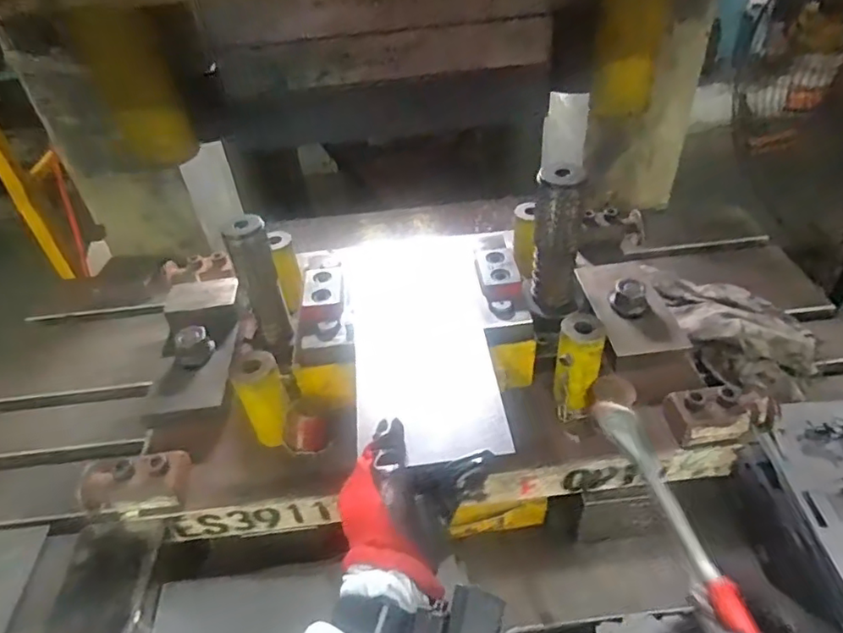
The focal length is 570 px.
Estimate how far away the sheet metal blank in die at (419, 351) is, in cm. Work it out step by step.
Edge pixels: (429, 236), (429, 463)
Physical size ≈ 21.9 cm
Size in the image = 463 - 236 = 227 px
Depth = focal length * physical size / size in the image = 570 * 21.9 / 227 = 55.0 cm
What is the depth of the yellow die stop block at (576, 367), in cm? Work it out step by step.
Edge pixels: (586, 313), (567, 422)
Physical size ≈ 10.5 cm
Size in the image = sqrt((586 - 567)^2 + (422 - 313)^2) = 111 px
Depth = focal length * physical size / size in the image = 570 * 10.5 / 111 = 53.9 cm
